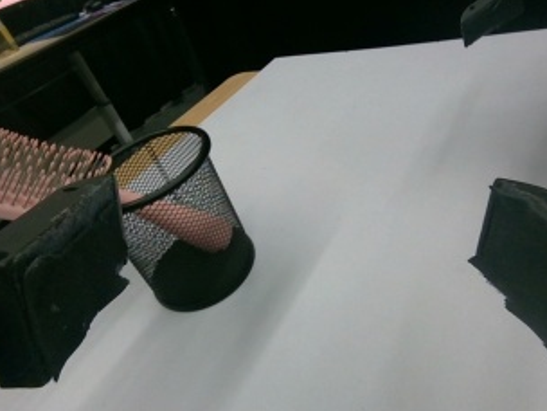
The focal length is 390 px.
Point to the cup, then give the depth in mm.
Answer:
[182,217], 230 mm

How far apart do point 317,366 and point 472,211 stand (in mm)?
149

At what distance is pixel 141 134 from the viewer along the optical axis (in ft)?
7.333

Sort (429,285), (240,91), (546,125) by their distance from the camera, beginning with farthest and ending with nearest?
1. (240,91)
2. (546,125)
3. (429,285)

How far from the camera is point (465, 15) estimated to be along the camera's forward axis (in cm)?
24.9

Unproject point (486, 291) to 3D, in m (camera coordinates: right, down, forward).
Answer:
(0.120, 0.048, 0.218)

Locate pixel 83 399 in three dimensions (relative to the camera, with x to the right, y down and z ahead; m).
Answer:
(-0.120, 0.122, 0.243)

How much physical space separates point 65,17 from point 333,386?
5.694 feet

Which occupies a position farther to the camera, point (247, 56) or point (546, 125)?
point (247, 56)

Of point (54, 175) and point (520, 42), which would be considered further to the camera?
point (520, 42)

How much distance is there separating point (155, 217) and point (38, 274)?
0.160m

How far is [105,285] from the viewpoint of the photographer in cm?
8.4

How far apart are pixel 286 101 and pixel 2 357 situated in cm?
45.8

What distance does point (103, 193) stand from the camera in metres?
0.086

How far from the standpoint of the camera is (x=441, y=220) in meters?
0.267

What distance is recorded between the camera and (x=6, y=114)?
150.6 cm

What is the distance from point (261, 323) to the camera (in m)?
0.247

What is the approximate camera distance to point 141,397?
232 mm
